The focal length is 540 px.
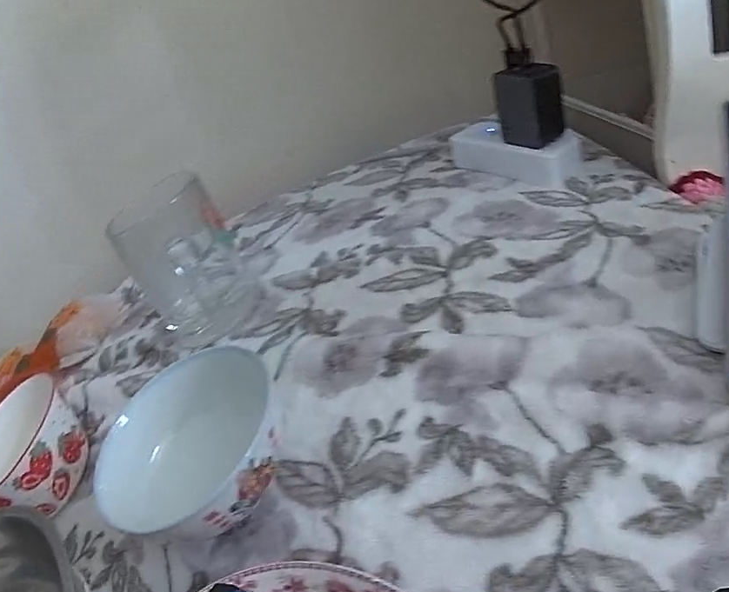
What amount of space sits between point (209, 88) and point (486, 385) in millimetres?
469

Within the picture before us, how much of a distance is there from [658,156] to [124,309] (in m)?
0.52

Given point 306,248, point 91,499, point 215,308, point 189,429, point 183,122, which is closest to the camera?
point 189,429

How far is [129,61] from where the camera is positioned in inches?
20.26

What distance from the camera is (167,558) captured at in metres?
0.26

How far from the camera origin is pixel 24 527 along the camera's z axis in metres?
0.24

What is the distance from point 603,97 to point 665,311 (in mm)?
450

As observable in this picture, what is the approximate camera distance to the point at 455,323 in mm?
318

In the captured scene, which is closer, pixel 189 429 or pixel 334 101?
pixel 189 429

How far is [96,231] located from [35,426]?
11.35 inches

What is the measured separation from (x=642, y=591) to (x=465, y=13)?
605mm

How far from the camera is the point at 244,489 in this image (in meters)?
0.22

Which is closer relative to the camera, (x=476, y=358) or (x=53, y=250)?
(x=476, y=358)

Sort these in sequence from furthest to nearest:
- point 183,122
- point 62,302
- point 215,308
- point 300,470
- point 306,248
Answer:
point 62,302, point 183,122, point 306,248, point 215,308, point 300,470

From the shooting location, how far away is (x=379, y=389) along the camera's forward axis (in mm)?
296

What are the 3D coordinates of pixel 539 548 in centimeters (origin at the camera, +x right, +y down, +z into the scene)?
(7.0, 10.2, 19.1)

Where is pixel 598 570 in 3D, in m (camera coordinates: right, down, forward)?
(0.090, 0.105, 0.172)

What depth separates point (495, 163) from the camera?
0.45m

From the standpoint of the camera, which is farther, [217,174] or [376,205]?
[217,174]

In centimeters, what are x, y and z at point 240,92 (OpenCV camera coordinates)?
(-14.5, -23.3, 56.5)

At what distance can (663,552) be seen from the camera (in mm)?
168

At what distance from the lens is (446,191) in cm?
46.0

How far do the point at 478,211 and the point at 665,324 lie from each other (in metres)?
0.19
